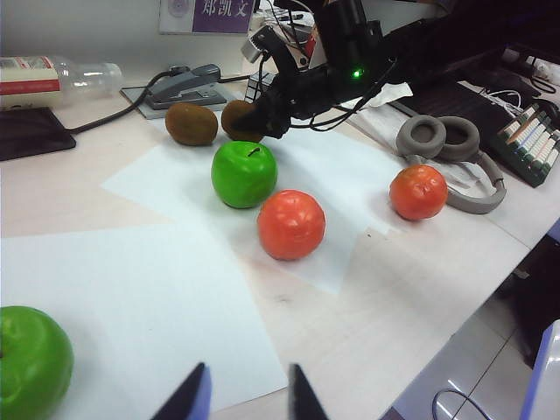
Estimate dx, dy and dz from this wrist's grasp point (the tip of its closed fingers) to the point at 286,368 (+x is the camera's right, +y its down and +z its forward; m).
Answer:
(0.008, 0.101, 0.255)

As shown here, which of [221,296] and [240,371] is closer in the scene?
[240,371]

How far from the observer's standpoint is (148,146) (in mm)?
540

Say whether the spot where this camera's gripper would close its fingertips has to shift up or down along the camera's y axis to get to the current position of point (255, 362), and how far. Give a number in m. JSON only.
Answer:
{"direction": "down", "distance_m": 0.094}

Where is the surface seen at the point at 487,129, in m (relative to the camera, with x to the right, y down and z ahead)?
(0.435, -0.178, 0.869)

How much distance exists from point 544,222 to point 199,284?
60.0 centimetres

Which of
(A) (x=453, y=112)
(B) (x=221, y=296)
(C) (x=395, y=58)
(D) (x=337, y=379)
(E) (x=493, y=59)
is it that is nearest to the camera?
(D) (x=337, y=379)

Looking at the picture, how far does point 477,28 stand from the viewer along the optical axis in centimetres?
39.1

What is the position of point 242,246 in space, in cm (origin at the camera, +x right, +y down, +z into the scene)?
(-5.1, 4.0, 44.7)

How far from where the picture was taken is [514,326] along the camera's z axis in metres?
1.565

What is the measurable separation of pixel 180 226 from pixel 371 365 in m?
0.247

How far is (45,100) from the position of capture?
520 millimetres

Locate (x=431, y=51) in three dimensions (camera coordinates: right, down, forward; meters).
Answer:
(0.153, -0.170, 0.425)

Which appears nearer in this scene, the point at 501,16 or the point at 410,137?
the point at 501,16

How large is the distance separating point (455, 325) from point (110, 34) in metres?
0.607

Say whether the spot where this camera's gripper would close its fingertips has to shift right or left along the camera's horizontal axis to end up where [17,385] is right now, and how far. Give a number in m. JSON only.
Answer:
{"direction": "left", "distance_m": 0.145}

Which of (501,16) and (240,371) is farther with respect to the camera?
(501,16)

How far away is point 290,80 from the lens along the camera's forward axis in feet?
1.709

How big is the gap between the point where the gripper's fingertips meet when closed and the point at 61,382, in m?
0.216

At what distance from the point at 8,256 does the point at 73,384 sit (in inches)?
5.62

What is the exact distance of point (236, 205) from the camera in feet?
1.560

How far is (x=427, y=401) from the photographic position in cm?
121.8

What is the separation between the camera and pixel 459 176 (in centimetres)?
71.1

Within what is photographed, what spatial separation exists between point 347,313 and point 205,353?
0.153 m

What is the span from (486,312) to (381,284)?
1348 mm

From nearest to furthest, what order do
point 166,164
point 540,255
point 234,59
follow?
1. point 166,164
2. point 234,59
3. point 540,255

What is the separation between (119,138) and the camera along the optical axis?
536 millimetres
